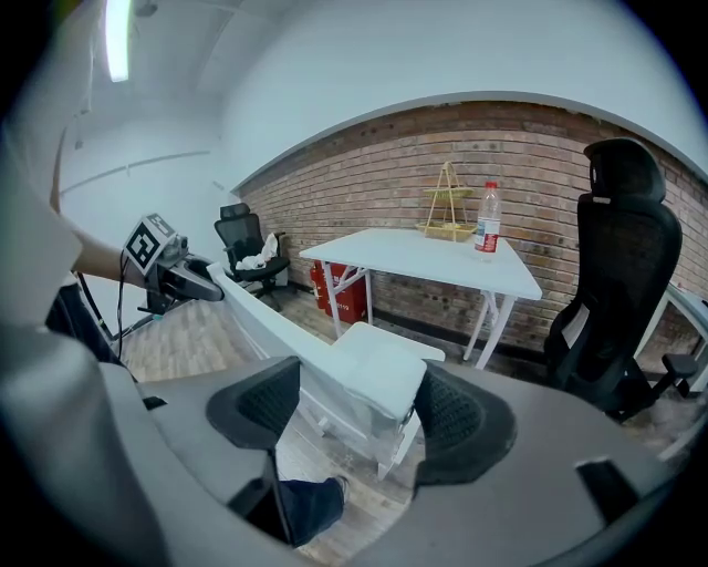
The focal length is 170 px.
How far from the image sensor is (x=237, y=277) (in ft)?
4.84

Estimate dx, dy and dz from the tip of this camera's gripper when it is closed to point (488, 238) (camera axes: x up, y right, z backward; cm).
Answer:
(16.0, 37.0, -27.6)

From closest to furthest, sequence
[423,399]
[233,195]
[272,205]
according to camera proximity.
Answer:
[423,399], [272,205], [233,195]

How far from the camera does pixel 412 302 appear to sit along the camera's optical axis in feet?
3.78

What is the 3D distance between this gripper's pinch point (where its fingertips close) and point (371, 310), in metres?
1.15

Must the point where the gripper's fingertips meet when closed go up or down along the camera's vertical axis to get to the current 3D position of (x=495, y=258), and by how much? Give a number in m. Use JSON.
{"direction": "up", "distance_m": 0.113}

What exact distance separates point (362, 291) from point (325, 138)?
1.19 m

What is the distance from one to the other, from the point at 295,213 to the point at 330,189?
0.51 m

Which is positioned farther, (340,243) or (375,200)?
(375,200)

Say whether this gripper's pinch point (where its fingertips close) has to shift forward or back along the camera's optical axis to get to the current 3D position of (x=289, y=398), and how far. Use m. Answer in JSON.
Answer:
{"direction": "back", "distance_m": 0.031}

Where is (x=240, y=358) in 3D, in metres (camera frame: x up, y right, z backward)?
(-0.611, -0.873, -1.064)

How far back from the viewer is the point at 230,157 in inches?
67.49

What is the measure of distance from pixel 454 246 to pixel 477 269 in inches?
8.86

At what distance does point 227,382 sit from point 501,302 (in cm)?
113.4

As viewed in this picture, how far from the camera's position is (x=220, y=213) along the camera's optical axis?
4.750 feet

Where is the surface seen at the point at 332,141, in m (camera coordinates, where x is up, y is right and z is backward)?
(0.981, -0.164, -1.005)

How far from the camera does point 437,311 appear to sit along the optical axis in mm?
1057

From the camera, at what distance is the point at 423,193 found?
83.7 centimetres

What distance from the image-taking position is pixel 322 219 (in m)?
1.35

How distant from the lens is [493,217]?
1.174ft

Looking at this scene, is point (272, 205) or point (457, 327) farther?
point (272, 205)

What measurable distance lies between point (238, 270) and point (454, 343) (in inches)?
78.07

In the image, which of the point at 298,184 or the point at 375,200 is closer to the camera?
the point at 375,200

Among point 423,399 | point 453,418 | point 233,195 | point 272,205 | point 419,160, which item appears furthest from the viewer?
point 233,195

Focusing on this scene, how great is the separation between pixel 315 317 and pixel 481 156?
1.62 meters

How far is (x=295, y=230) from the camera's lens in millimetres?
1626

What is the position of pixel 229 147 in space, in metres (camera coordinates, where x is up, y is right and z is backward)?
(1.807, -1.744, -1.650)
